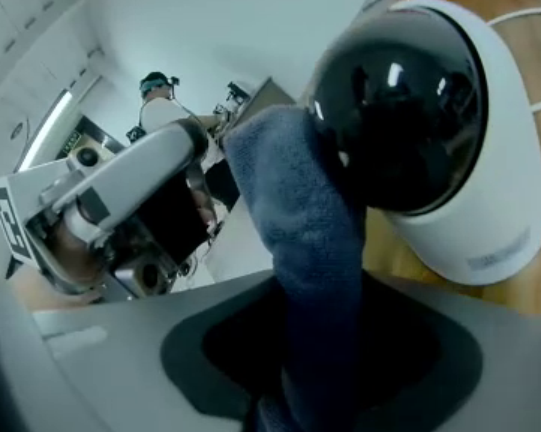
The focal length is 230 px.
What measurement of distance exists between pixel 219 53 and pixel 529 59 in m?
1.691

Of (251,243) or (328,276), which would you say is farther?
(251,243)

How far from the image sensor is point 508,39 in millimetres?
82

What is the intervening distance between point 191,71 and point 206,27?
25.52 inches

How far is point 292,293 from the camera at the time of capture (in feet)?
0.298

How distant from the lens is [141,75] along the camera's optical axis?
236.8 cm

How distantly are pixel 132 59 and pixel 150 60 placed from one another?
440 mm

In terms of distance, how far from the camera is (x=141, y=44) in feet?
5.606

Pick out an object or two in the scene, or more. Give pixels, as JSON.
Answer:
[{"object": "dark blue cloth", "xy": [306, 222]}]

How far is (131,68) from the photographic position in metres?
2.336

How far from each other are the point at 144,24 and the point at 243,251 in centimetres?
213.5

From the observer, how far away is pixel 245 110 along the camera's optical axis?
52.16 inches

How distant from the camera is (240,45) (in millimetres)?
1159

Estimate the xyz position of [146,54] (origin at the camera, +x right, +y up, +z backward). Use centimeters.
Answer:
(-132.5, 147.6, -184.5)

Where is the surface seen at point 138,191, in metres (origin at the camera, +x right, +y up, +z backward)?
(-0.070, 0.010, -0.118)

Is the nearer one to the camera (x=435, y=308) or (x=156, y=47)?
(x=435, y=308)

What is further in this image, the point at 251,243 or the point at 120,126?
the point at 120,126

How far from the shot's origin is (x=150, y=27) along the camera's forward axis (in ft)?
4.600
